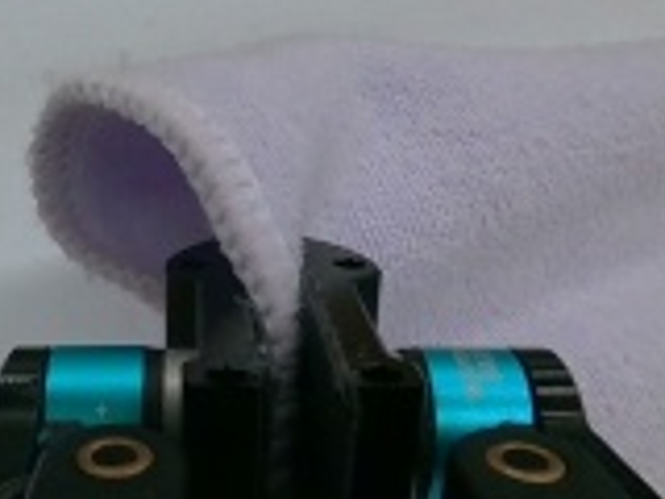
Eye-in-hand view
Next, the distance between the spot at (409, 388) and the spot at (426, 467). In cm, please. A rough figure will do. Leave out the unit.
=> 1
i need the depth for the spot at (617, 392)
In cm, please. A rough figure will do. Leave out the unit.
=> 19
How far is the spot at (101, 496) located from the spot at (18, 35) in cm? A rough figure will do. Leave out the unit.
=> 19
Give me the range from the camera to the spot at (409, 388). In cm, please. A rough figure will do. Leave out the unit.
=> 8
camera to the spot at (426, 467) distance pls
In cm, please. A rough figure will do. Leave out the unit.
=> 8
